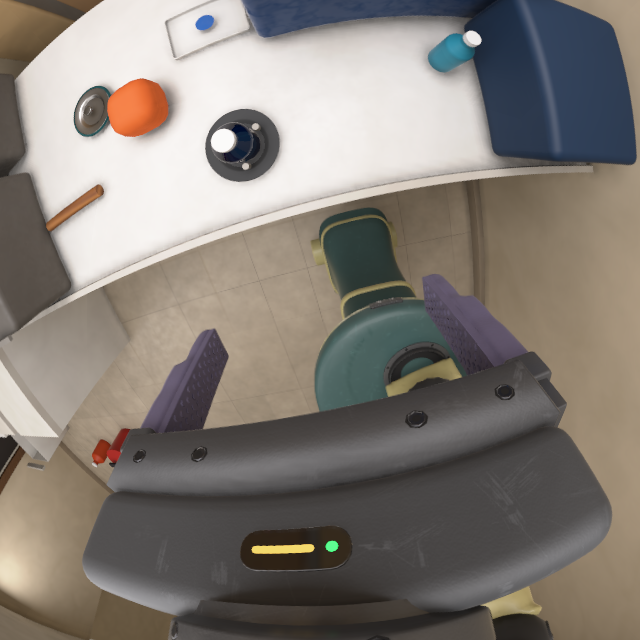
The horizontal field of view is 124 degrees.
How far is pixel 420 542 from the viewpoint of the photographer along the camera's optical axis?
0.034 metres

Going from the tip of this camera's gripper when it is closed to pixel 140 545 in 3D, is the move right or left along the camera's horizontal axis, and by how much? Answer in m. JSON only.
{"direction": "left", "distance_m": 0.036}

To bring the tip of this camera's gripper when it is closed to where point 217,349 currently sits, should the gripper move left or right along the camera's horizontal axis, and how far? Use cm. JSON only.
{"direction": "left", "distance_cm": 5.3}

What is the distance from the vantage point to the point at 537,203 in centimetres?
93.8

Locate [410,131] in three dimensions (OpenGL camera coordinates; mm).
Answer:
(214, 447, -583)

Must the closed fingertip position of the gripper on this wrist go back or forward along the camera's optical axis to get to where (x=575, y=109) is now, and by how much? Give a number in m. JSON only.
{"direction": "forward", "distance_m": 0.159}

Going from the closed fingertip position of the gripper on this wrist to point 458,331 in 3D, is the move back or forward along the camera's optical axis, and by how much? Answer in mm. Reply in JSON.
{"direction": "back", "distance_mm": 49}

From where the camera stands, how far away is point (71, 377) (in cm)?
132.0

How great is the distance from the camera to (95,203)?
0.634 metres

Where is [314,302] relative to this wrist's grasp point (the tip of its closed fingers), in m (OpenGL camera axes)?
(-0.034, 0.108, -1.690)

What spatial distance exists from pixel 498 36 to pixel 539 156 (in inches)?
11.14

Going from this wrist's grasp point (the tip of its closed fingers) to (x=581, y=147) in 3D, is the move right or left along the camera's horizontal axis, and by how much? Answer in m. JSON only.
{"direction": "right", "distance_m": 0.515}

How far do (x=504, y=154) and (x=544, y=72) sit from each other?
0.260 metres

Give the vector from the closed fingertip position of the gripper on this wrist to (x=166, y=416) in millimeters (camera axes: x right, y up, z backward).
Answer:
(-57, -37, 55)

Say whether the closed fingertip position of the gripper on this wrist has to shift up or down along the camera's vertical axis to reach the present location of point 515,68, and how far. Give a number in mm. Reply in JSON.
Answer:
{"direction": "up", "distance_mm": 504}

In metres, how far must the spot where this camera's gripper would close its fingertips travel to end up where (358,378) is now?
0.427

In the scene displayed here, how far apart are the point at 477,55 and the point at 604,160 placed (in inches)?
14.89

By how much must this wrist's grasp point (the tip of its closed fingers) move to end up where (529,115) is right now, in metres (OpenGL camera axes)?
(0.419, 0.408, -0.234)

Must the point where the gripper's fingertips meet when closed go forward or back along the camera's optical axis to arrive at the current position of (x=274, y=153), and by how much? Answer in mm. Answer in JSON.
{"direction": "forward", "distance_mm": 449}

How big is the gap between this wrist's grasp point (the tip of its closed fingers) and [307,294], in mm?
1671
